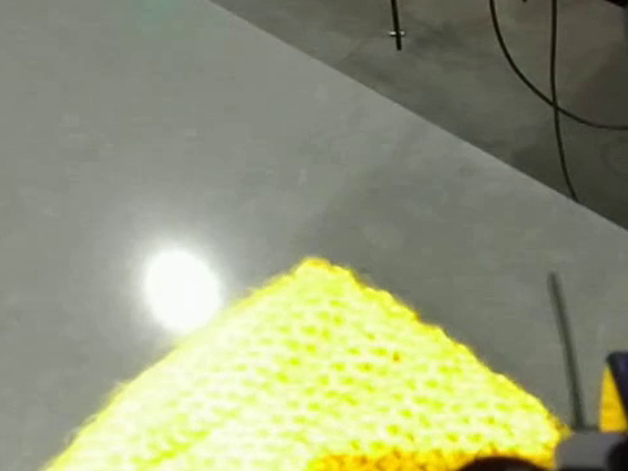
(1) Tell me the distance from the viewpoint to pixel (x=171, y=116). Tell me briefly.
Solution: 17.3 inches.
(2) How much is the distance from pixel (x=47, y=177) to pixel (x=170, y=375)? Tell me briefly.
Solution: Roughly 5.3 inches.
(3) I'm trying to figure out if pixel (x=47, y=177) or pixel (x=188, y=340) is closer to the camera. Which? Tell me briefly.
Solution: Should be pixel (x=188, y=340).
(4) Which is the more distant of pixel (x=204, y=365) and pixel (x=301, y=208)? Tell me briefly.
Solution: Pixel (x=301, y=208) is further.
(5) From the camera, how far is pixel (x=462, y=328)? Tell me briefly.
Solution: The camera is 13.8 inches from pixel (x=462, y=328).
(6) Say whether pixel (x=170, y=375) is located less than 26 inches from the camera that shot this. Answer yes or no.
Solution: yes
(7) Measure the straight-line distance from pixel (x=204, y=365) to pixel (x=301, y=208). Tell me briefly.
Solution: Somewhere around 3.5 inches.
